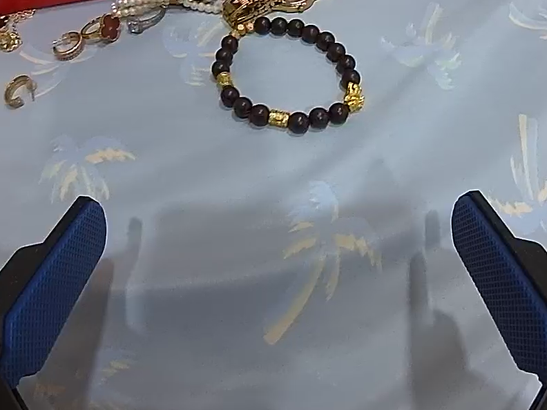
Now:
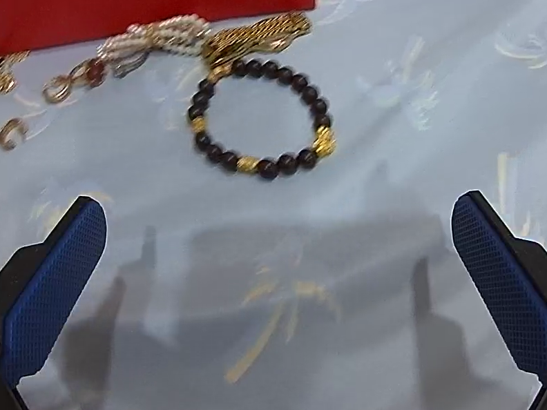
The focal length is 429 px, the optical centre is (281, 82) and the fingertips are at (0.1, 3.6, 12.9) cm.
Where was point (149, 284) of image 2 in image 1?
[174, 245]
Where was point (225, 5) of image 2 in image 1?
out of view
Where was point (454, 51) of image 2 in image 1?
[469, 21]
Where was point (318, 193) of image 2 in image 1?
[351, 147]
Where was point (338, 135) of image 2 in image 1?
[366, 91]
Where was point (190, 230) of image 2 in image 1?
[220, 186]
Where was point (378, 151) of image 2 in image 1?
[406, 107]
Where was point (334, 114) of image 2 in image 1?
[361, 72]
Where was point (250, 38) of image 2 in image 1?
out of view
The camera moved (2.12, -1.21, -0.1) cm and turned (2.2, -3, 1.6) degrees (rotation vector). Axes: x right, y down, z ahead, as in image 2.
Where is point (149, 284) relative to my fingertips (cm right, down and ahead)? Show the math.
In image 1: (174, 245)
Lens distortion: too large to triangulate
Depth ≈ 14.0 cm
Right of the camera ≈ -4.8 cm
Down from the camera ≈ 7.4 cm
Offset = (right, down, depth) - fingertips = (-4.8, 7.4, 14.0) - (0.1, 3.6, 12.9) = (-4.9, 3.8, 1.1) cm
Is that point where the fingertips would close? no
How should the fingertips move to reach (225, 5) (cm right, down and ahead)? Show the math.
In image 1: out of view, so can't triangulate
Depth ≈ 22.5 cm
Right of the camera = (x - centre x) * depth / focal length = (225 - 281) * 22.5 / 429 = -2.9 cm
Down from the camera = (y - centre y) * depth / focal length = (5 - 82) * 22.5 / 429 = -4.0 cm
Offset = (right, down, depth) - fingertips = (-2.9, -4.0, 22.5) - (0.1, 3.6, 12.9) = (-3.0, -7.6, 9.6) cm
Is that point where the fingertips would close? no
